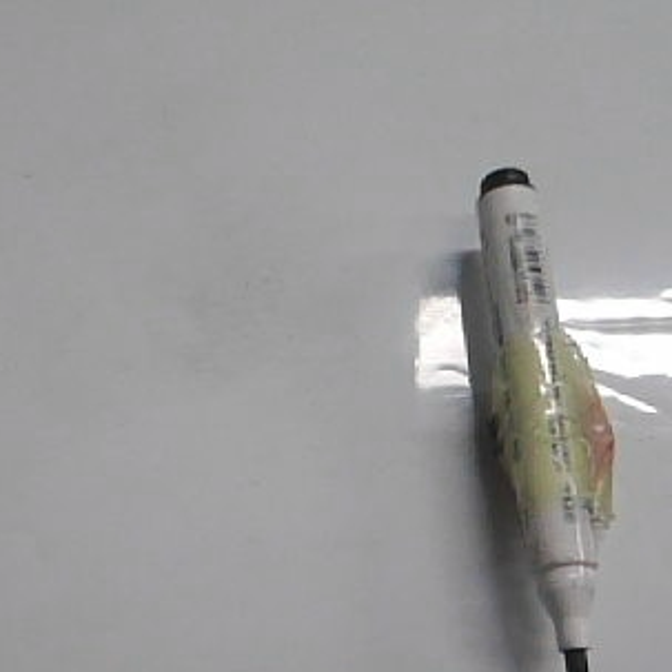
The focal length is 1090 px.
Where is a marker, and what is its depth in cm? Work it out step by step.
Pixel: (548, 413)
Edges: (497, 439), (603, 408)
Apparent size = √((603 − 497)² + (439 − 408)²) = 110 px
Real size ≈ 2.6 cm
Depth = focal length × real size / apparent size = 1090 × 2.6 / 110 = 25.8 cm
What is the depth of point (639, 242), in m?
0.299
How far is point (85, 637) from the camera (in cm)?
25.7
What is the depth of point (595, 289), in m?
0.293
